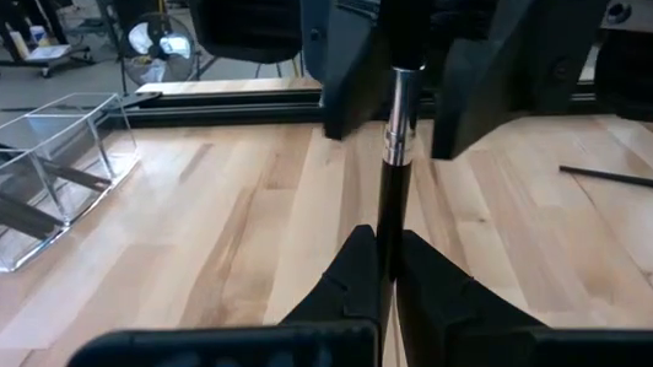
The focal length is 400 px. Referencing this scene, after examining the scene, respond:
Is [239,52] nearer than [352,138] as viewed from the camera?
Yes

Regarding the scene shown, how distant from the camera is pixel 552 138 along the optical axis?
0.430 metres

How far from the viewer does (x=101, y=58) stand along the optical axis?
361.6cm

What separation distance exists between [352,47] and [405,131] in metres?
0.024

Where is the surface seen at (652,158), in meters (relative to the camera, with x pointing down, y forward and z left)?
(-0.025, 0.378, -0.332)

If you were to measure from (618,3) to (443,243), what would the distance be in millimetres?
226

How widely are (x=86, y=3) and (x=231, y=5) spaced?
464.1 cm

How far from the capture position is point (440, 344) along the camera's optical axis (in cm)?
6.4

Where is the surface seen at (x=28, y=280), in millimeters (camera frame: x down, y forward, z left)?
(74, 317, 226)

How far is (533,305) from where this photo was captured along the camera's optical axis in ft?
0.829

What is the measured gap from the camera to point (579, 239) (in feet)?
0.974

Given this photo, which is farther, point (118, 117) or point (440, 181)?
point (118, 117)

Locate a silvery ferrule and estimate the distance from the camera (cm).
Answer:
(397, 112), 8.7 cm

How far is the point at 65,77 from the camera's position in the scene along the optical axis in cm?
343.1

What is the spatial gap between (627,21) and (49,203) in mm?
416

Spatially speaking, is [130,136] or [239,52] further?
[130,136]

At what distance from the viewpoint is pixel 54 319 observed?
0.283 m

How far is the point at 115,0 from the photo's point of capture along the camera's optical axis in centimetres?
321.7

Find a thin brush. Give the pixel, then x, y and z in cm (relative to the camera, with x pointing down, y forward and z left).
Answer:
[390, 185], at (0.1, 9.2, -1.5)
